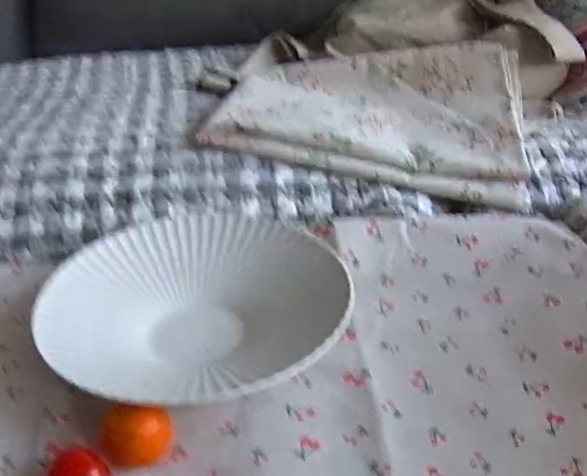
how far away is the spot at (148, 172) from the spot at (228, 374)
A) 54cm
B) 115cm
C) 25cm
C
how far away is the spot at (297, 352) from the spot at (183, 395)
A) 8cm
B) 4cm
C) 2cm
A
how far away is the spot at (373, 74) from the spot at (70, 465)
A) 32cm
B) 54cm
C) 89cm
B
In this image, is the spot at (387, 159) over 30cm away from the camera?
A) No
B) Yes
B
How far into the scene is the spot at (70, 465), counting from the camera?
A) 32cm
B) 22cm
A
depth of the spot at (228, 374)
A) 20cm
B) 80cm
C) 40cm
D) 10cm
C
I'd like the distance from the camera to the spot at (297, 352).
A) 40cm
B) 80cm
A
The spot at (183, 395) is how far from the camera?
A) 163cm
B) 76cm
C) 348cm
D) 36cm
D
